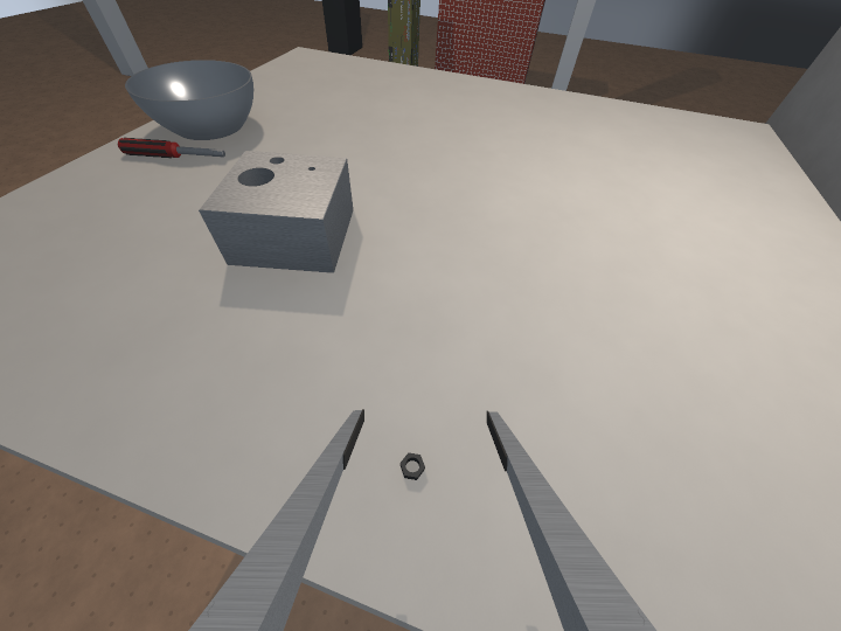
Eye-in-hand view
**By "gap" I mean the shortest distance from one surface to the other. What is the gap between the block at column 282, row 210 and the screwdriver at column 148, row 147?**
about 10.4 cm

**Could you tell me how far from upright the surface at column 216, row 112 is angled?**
about 18 deg

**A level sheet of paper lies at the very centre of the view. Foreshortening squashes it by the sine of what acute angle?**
about 51 deg

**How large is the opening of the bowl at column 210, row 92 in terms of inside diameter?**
about 13.6 cm

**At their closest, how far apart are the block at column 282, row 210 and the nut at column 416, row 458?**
about 17.0 cm

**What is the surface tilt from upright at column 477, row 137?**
about 90 deg

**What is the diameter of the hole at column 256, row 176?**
about 3.0 cm

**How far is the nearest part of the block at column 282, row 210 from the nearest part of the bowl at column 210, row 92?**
about 13.9 cm

